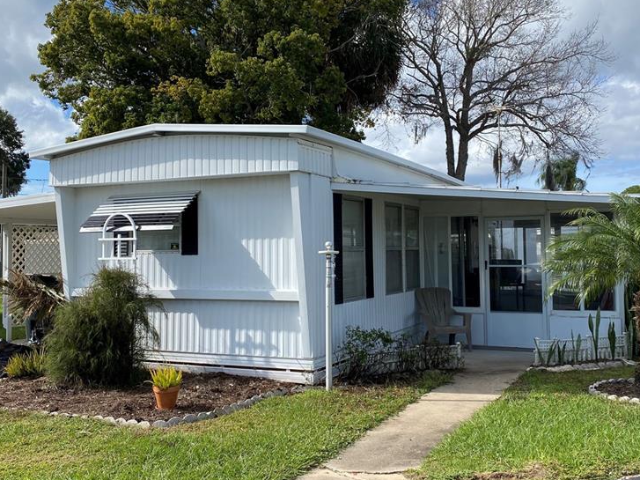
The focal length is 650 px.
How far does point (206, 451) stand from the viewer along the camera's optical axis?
5203mm

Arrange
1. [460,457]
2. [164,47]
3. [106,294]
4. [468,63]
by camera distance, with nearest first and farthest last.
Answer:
[460,457], [106,294], [164,47], [468,63]

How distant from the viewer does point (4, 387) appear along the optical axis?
796 centimetres

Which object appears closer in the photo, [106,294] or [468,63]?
[106,294]

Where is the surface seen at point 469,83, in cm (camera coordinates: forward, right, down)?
(2279, 526, -551)

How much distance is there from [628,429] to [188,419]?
156 inches

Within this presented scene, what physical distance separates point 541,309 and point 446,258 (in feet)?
5.53

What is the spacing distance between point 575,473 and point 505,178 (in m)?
20.2

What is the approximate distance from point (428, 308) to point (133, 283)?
15.5 feet

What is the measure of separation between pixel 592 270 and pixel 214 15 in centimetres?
1461

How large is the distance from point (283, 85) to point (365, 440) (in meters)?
12.4

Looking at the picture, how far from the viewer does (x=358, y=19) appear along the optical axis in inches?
765

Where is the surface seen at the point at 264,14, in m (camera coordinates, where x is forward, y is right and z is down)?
(17.68, -1.51, -6.16)

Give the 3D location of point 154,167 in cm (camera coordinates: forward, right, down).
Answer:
(842, -215, -94)

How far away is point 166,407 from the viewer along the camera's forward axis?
6580 millimetres

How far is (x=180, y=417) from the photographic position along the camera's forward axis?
20.7 feet

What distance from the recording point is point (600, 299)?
30.9 feet

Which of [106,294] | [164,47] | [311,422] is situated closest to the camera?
[311,422]

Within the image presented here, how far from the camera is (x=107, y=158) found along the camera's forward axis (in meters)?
8.74

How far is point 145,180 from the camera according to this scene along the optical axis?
849 cm

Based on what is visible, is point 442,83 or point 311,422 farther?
point 442,83

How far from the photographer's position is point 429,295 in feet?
34.2

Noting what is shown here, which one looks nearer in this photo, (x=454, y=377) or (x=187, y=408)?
(x=187, y=408)
